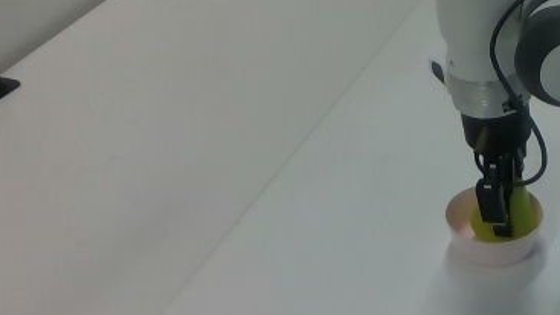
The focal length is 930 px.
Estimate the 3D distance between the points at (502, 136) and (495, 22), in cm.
14.3
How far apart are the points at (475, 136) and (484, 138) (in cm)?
1.1
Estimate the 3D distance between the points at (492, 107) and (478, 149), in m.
0.067
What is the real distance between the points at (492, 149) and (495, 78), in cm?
9.3
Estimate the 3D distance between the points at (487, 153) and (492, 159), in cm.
0.9
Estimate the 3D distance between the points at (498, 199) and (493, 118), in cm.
8.7
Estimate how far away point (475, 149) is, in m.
1.003
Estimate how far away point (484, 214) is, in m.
1.022
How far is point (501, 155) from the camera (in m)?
0.995
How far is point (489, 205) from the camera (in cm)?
100.8
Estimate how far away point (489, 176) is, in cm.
100.4
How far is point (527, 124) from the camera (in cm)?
99.3
